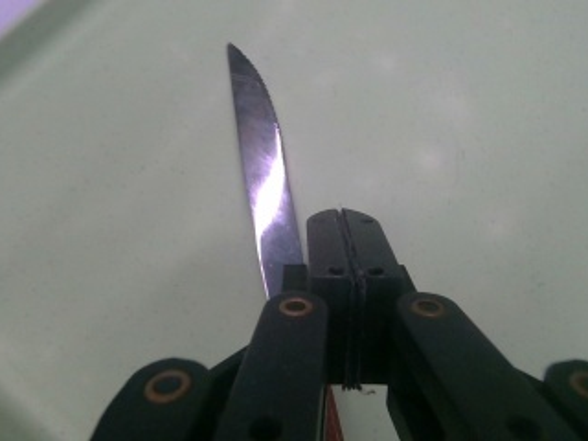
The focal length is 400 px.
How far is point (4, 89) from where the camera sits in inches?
5.63

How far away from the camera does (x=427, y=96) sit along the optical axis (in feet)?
0.499

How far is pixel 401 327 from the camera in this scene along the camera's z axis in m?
0.069

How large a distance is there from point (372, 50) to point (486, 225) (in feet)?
0.263

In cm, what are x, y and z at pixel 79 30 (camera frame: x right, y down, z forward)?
(-8.2, -7.3, 15.2)

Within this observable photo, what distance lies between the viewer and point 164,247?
5.17 inches

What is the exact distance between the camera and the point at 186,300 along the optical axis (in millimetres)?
127

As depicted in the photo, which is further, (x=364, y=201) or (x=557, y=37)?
(x=557, y=37)

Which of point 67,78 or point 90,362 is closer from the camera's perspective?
point 90,362

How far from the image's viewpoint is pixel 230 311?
0.126 meters

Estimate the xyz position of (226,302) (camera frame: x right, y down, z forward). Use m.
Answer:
(-0.021, 0.026, 0.127)

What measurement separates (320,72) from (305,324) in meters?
0.114

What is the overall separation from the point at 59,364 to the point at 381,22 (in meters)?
0.168

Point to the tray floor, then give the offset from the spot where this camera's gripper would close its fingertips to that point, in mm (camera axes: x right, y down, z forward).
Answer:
(506, 138), offset (69, -37, 37)

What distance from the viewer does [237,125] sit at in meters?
0.145

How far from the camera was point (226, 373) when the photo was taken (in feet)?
0.205

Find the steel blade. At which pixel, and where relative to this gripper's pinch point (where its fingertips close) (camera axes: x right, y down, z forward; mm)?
(261, 175), offset (-23, -22, 27)

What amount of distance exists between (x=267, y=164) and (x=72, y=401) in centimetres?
9.5
